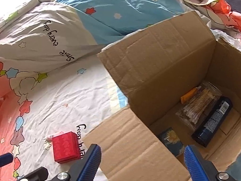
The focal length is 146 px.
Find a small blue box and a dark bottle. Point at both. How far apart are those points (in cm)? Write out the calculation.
Small blue box: at (171, 140), depth ≈ 30.7 cm
Dark bottle: at (213, 121), depth ≈ 30.5 cm
Difference across the image ≈ 10.9 cm
Depth difference = 30.7 - 30.5 = 0.2 cm
Total distance = √(difference across the image² + depth difference²) = √(10.9² + 0.2²) = 10.9 cm
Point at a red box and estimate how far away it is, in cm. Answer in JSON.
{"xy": [65, 147], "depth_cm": 32.3}
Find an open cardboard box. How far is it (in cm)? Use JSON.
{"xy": [165, 85], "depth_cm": 26.3}
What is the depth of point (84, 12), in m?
0.39
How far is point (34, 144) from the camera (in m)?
0.37
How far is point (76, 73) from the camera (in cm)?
48.0
